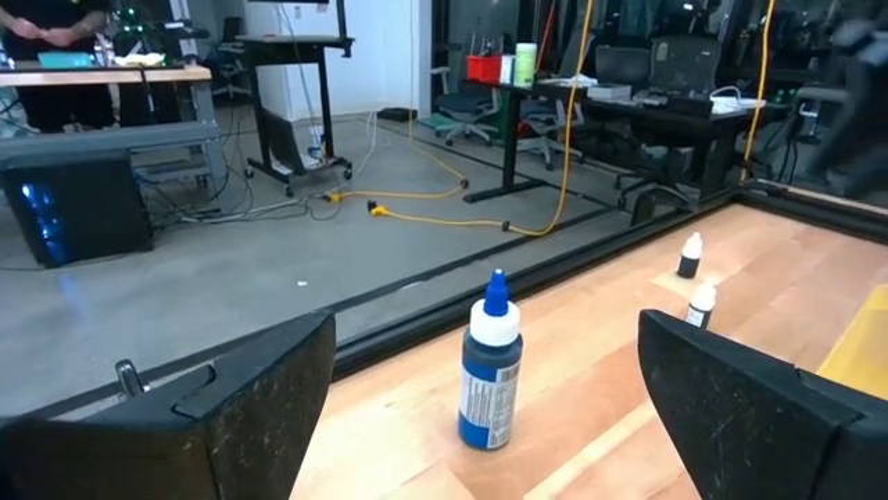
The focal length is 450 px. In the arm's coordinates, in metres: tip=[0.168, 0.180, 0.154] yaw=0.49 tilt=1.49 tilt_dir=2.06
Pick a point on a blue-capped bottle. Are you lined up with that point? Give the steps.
Blue-capped bottle: at (491, 342)
Going straight down, the gripper lands: below the picture
Error right in the picture: about 0.017 m
Error up in the picture: about 0.110 m
Picture right, in the arm's axes = (cos(yaw), sin(yaw)) = (cos(0.49), sin(0.49)) = (0.882, 0.471)
Picture up, in the arm's axes = (-sin(yaw), cos(yaw)) = (-0.471, 0.882)
Move = error right * picture right + error up * picture up = 0.017 * (0.882, 0.471) + 0.110 * (-0.471, 0.882) = (-0.037, 0.105) m
New position = tip + move = (0.168, 0.180) + (-0.037, 0.105) = (0.131, 0.285) m
Distance to move = sqrt((-0.037)^2 + 0.105^2) = 0.111 m
Lined up (within 0.02 m)? 0.111 >= 0.02, so no
